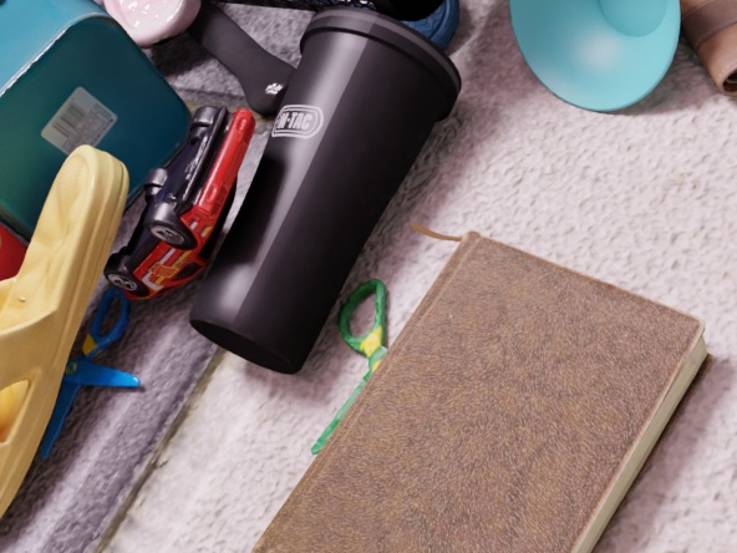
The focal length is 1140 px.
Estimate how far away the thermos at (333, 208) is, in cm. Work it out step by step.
Edges: (401, 23), (234, 354)
Actual size across the view: about 22.6 cm
Size in pixels = sqrt((401 - 234)^2 + (354 - 23)^2) = 371 px
Depth = focal length * actual size / size in pixels = 1140 * 22.6 / 371 = 69.4 cm
